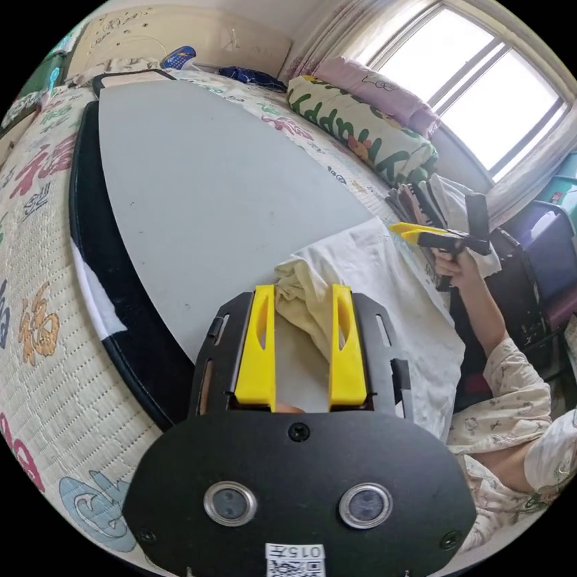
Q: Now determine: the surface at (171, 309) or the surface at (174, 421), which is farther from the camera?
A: surface at (171, 309)
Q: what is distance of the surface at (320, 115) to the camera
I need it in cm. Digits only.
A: 122
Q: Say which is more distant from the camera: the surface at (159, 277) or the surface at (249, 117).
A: surface at (249, 117)
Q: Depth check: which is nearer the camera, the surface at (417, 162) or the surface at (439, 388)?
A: surface at (439, 388)
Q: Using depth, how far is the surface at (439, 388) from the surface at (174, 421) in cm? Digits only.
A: 58
